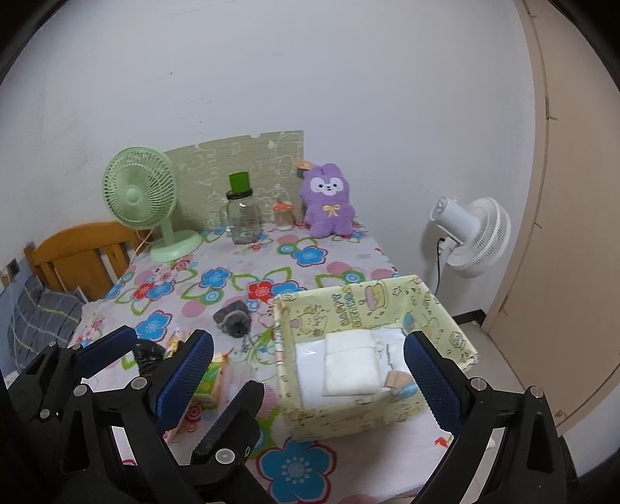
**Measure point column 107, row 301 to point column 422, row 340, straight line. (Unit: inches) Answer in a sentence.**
Point column 422, row 340 lies at a distance from point column 107, row 301 of about 25.2 in.

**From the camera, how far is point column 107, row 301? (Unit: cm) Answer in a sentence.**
The distance from the camera to point column 107, row 301 is 43.0 cm.

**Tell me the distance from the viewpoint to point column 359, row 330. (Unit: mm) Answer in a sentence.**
The camera sees point column 359, row 330 at a depth of 306 mm.

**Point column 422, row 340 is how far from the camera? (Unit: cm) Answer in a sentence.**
The z-distance from the camera to point column 422, row 340 is 9.7 cm.

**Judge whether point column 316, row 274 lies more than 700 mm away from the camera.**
nope

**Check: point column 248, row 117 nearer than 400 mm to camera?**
nope

